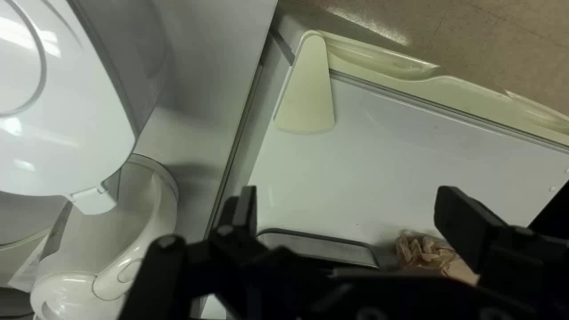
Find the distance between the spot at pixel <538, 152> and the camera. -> roughly 505 mm
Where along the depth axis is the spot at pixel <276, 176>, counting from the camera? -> roughly 459 mm
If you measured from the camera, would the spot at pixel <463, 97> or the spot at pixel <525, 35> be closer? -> the spot at pixel <463, 97>
